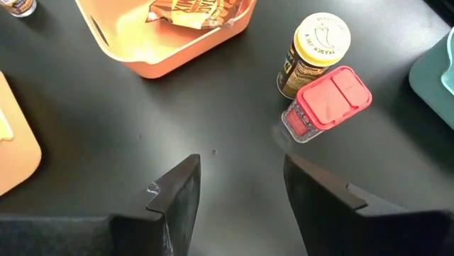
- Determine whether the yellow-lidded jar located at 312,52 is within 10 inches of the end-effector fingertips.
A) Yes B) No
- A) Yes
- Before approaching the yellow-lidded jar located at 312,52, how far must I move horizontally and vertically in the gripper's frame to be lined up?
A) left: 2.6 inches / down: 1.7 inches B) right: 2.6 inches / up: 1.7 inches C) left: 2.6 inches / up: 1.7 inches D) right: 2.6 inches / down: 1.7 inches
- B) right: 2.6 inches / up: 1.7 inches
